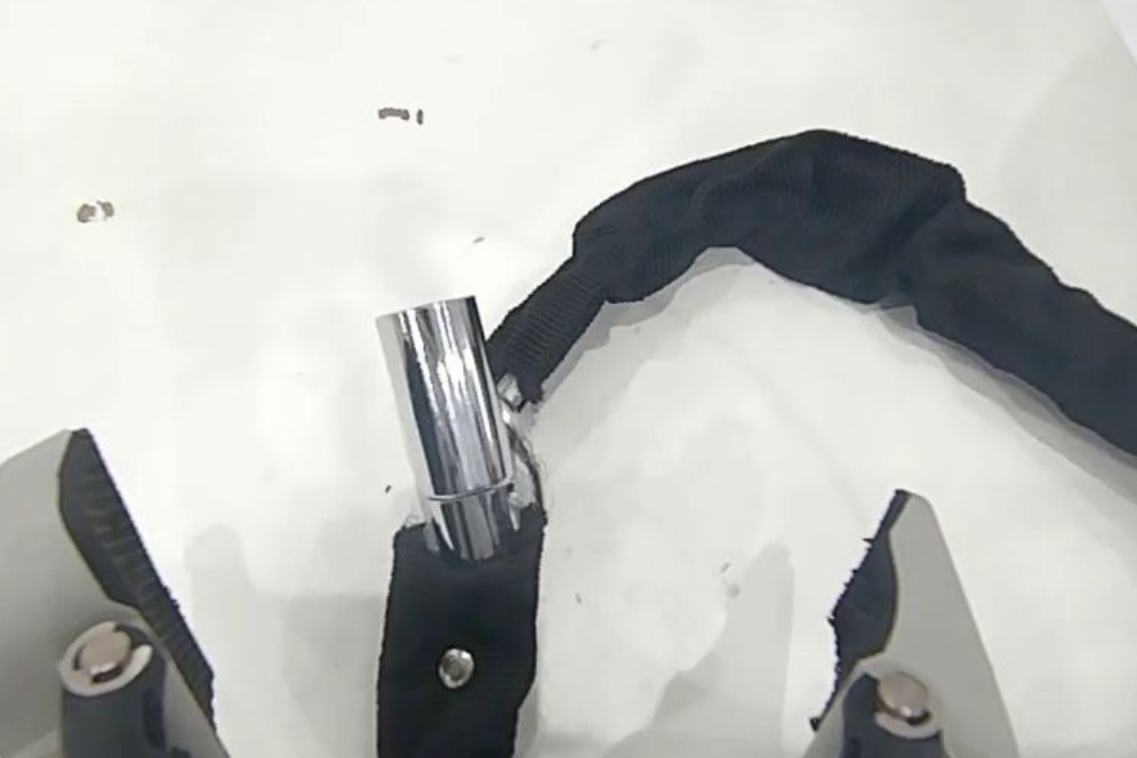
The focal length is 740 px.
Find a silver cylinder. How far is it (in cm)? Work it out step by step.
Pixel: (451, 421)
Endpoints: (425, 304), (485, 557)
Size in pixels = sqrt((485 - 425)^2 + (557 - 304)^2) = 260 px
True size: about 4.6 cm
Depth = focal length * true size / size in pixels = 740 * 4.6 / 260 = 13.1 cm
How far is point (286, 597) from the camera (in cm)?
15.8
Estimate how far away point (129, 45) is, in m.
0.196
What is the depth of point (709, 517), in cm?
16.2
